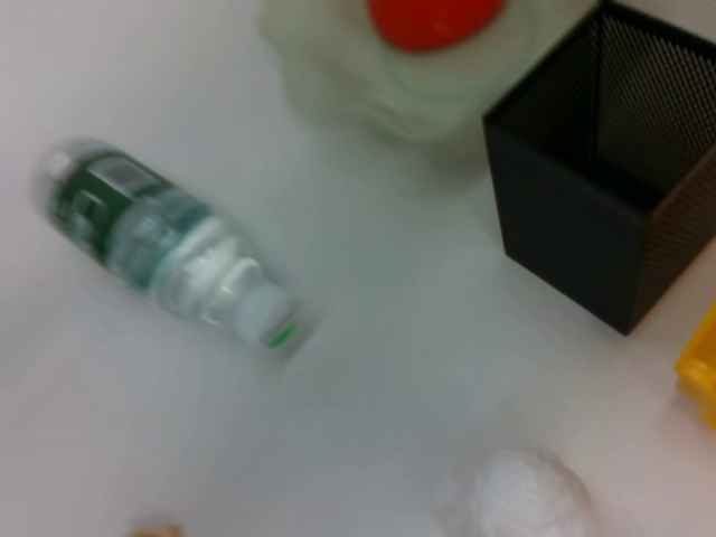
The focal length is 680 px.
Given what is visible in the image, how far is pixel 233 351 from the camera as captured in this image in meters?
0.358

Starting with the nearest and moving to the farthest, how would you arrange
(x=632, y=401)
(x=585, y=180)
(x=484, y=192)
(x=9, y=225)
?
1. (x=585, y=180)
2. (x=632, y=401)
3. (x=484, y=192)
4. (x=9, y=225)

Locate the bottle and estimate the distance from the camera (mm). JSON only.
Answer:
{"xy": [168, 252], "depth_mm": 335}

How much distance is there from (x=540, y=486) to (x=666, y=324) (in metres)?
0.092

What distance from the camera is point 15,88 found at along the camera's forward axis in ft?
1.698

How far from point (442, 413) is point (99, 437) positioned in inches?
7.06

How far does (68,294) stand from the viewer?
40.6 centimetres

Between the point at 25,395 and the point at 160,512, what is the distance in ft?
0.375

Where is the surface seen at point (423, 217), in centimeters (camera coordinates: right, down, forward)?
(3.1, -2.9, 36.7)

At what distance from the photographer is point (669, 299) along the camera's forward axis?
0.312 metres

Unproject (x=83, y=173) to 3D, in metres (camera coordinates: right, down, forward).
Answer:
(-0.150, -0.051, 0.363)

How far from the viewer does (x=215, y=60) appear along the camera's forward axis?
0.473 metres

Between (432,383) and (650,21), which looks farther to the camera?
(432,383)

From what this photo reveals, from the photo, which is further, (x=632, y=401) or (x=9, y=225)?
(x=9, y=225)

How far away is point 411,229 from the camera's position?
36.5 cm

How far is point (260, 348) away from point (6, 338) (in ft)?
0.533

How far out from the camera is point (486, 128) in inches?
10.05

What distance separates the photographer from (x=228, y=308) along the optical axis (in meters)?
0.326
